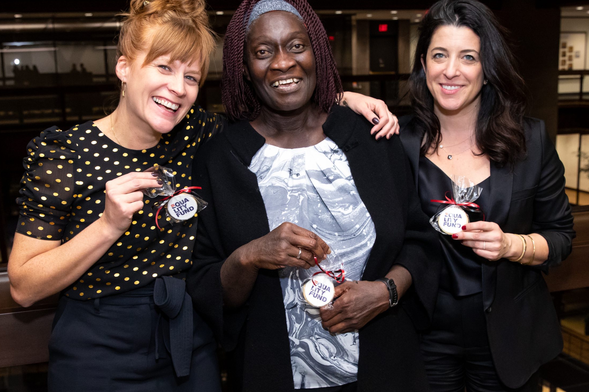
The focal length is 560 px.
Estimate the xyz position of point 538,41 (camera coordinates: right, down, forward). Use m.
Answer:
(3.08, -1.96, 7.09)

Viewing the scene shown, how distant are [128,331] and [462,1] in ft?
5.44

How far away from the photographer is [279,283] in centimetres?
187

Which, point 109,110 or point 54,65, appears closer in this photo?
point 109,110

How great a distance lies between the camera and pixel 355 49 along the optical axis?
7.37 meters

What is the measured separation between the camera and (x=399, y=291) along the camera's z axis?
1838mm

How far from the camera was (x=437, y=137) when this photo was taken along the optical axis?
7.24ft

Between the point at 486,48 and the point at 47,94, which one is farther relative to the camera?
the point at 47,94

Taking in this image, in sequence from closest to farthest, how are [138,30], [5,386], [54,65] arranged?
[138,30], [5,386], [54,65]

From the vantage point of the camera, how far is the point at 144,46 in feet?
5.72

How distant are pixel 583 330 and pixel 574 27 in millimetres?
12573

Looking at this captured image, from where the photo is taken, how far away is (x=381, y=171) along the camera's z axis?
1.93 meters

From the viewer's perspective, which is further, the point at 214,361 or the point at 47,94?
the point at 47,94

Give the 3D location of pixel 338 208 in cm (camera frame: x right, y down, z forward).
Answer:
(15, 4, 188)

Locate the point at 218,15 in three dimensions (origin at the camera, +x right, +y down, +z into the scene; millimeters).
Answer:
(-819, -1956, 6022)

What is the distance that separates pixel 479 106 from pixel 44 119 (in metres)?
5.98

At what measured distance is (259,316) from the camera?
188 cm

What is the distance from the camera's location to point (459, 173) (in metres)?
2.13

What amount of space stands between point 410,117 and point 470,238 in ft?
2.02

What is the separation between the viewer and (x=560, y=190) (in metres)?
2.13

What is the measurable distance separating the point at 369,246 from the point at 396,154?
362 mm

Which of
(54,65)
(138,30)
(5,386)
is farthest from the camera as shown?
(54,65)

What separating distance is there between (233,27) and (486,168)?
1.07 m
